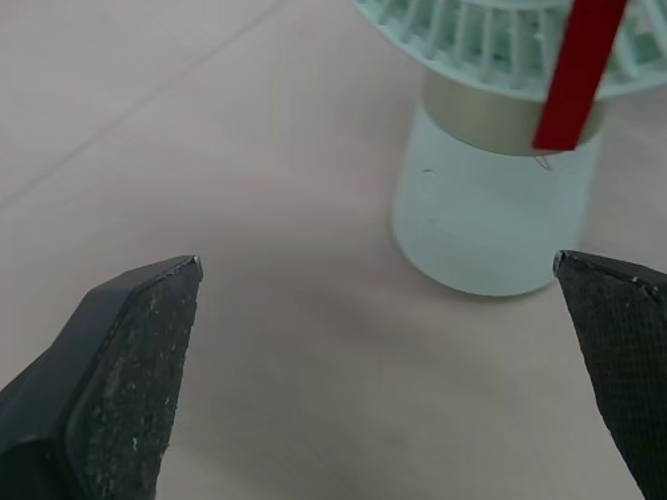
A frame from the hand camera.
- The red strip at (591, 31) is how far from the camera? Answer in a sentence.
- I'd estimate 106 millimeters.
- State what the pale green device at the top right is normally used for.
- It looks like a small fan, which is normally used to blow air for cooling.
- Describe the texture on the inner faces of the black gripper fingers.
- Rough and finely ridged
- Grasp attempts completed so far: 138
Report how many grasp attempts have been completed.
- 138 grasp attempts
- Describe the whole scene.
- A pale green device that looks like a small fan stands on a plain, light surface, with a red strip hanging over its front. Two black gripper fingers reach in from the lower left and right edges. The view is slightly blurry and the device is partly cut off at the top right.
